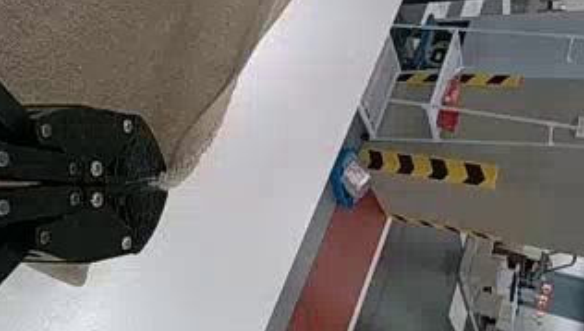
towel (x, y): (117, 45)
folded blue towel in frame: NO
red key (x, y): not found
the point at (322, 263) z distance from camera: 2.31 m
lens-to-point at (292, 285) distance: 2.07 m
